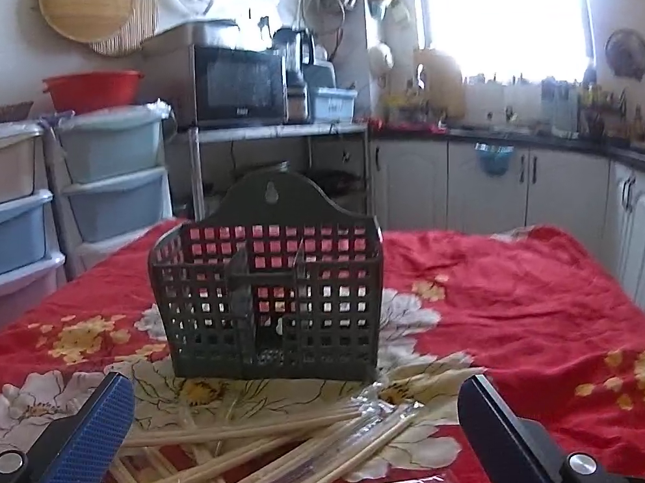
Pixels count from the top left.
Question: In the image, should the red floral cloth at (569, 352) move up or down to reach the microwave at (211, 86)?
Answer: up

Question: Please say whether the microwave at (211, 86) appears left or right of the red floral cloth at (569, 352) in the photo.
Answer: left

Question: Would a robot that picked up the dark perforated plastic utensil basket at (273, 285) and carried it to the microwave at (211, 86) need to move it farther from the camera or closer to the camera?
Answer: farther

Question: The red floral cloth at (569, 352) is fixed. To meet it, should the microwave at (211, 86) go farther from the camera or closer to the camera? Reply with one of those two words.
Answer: closer

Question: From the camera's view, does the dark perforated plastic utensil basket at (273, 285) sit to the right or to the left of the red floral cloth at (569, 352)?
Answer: left

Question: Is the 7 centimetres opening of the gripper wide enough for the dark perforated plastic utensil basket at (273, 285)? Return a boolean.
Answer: false

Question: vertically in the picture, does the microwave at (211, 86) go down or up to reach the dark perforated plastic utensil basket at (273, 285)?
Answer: down

